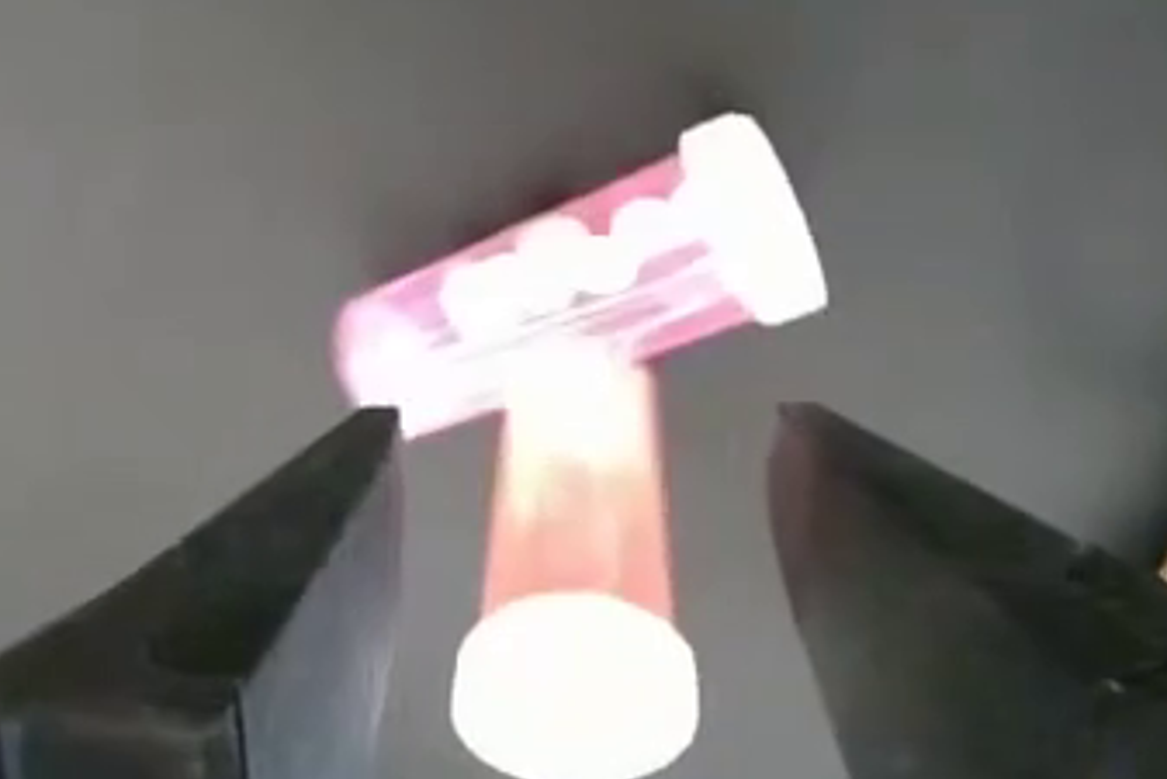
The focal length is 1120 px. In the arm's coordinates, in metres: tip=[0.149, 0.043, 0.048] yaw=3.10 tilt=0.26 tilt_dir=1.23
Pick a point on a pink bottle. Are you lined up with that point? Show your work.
Pink bottle: at (666, 261)
Where the gripper would land: (584, 202)
Error right in the picture ≈ 0.010 m
Error up in the picture ≈ -0.004 m
Picture right, in the arm's axes = (cos(yaw), sin(yaw)) = (cos(3.10), sin(3.10)) = (-0.999, 0.042)
Picture up, in the arm's axes = (-sin(yaw), cos(yaw)) = (-0.042, -0.999)
Move = error right × picture right + error up × picture up = 0.010 × (-0.999, 0.042) + (-0.004) × (-0.042, -0.999) = (-0.010, 0.004) m
Goal = tip + move = (0.149, 0.043) + (-0.010, 0.004) = (0.139, 0.047) m
Length of the move = √((-0.010)² + 0.004²) = 0.011 m
Lined up (within 0.02 m)? 0.011 < 0.02, so yes
